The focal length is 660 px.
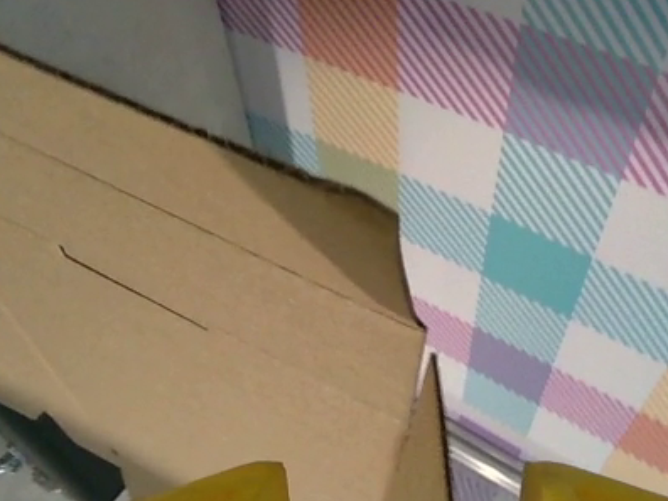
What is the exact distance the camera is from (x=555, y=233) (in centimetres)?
50.0

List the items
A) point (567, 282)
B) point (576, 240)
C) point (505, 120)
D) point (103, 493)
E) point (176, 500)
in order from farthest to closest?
point (103, 493)
point (567, 282)
point (576, 240)
point (505, 120)
point (176, 500)

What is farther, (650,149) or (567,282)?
(567,282)

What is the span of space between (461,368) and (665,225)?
0.365m

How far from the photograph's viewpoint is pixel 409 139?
1.725 feet

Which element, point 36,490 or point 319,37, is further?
point 36,490

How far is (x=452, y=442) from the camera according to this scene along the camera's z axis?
85.9cm

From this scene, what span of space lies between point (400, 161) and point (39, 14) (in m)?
0.278

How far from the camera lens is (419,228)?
60.4 cm

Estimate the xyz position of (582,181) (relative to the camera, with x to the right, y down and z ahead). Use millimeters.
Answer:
(173, -48, 446)

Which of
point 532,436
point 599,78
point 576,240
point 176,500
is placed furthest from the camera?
point 532,436

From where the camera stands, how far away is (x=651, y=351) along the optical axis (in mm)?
529

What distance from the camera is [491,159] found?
0.486 metres

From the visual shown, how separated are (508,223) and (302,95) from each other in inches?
8.05

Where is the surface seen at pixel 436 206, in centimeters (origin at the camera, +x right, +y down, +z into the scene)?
(8.9, -3.8, 56.7)

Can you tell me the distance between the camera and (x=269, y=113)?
616mm

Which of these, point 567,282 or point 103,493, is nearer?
point 567,282

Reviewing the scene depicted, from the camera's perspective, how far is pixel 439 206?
22.19 inches

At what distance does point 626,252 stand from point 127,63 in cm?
38.9

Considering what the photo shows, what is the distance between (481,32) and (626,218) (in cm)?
16.4

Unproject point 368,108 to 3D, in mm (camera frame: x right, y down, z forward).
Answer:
(28, -113, 530)

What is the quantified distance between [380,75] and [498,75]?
0.330ft

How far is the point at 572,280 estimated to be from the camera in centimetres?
52.8
